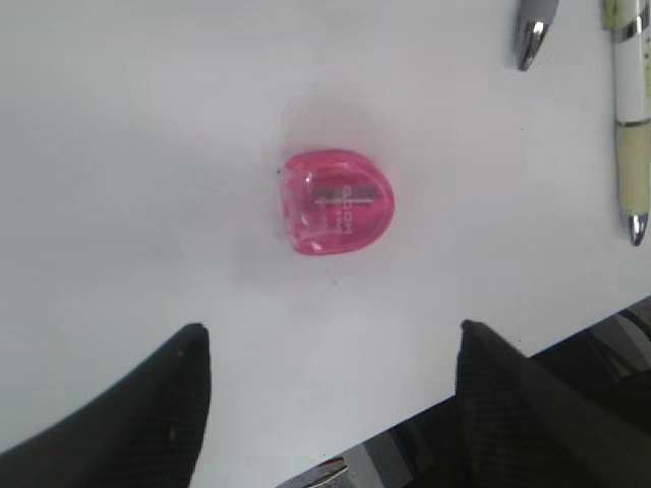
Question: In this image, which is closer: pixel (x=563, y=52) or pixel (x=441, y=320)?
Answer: pixel (x=563, y=52)

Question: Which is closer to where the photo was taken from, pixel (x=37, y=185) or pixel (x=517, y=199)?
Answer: pixel (x=37, y=185)

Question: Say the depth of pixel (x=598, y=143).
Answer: 0.204 m

